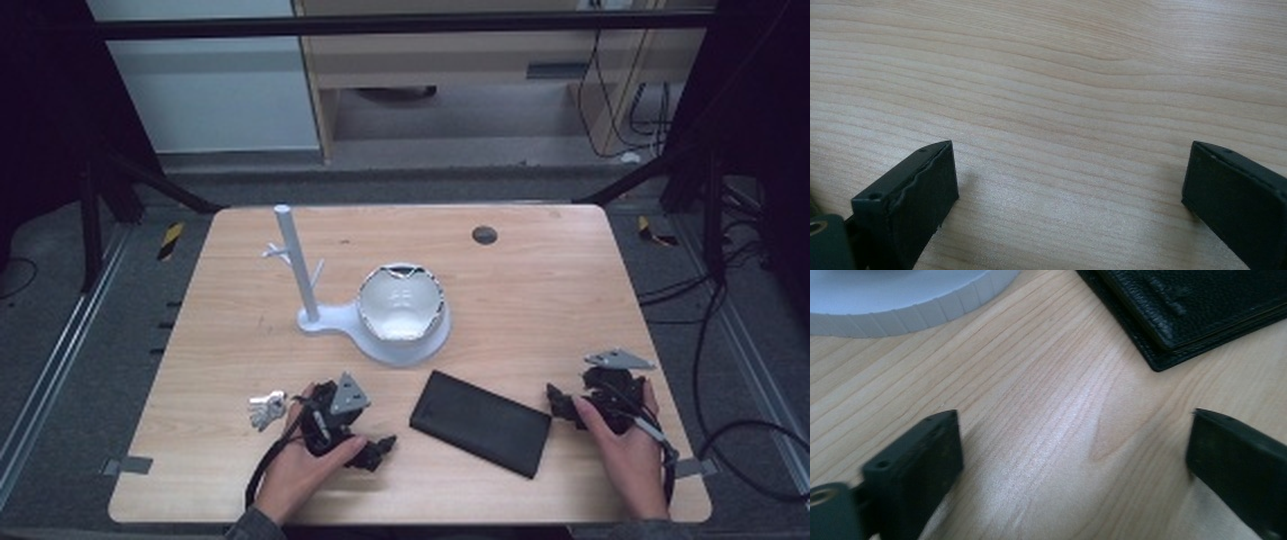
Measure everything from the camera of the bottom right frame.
(1) Roughly how far is point [990, 283] from the wallet at [1197, 304] in the actual scene (centimeters)?
Solution: 10.6 cm
(2) How far away does the wallet at [1197, 304] sit from the point where this was shot (centimeters)?
Solution: 11.7 cm
(3) Looking at this photo, what's the depth of point [990, 283] (centimeters)?
Solution: 13.2 cm
(4) From this vantage point, how far off is point [1115, 358] (centimeters)?
Solution: 12.0 cm
(5) How far is point [1247, 420] from me, looking through this camera (centimeters)?
Solution: 10.5 cm
(6) How far is point [1247, 420] from point [1115, 358] (centimeters)?
Solution: 6.3 cm
(7) Is point [949, 438] nearer the camera than point [845, 346], or is it the reverse?
Solution: point [949, 438]
